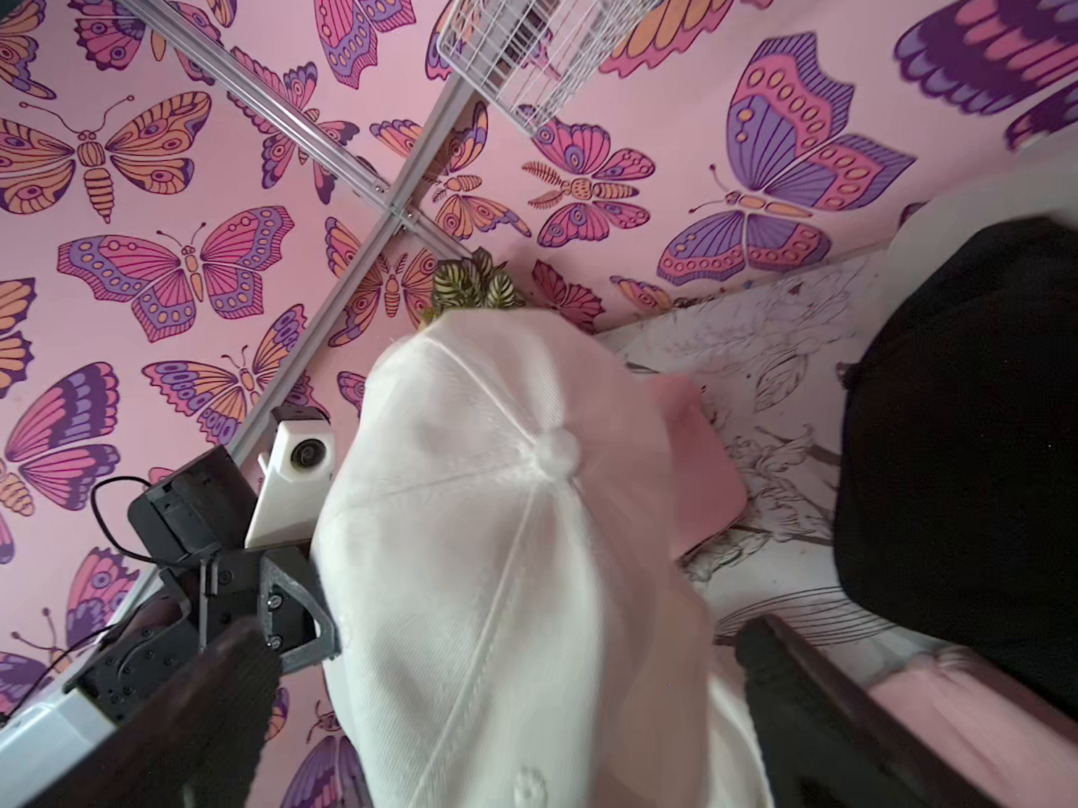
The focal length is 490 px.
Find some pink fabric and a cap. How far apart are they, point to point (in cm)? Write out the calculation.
Pink fabric: pixel (712, 495), depth: about 43.3 cm
Cap: pixel (518, 685), depth: about 11.7 cm
Difference across the image: about 18.5 cm
Depth difference = 43.3 - 11.7 = 31.6 cm
Straight-line distance = sqrt(difference across the image^2 + depth difference^2) = sqrt(18.5^2 + 31.6^2) = 36.6 cm
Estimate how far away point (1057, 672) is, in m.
0.226
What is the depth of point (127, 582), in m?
0.642
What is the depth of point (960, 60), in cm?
35.0
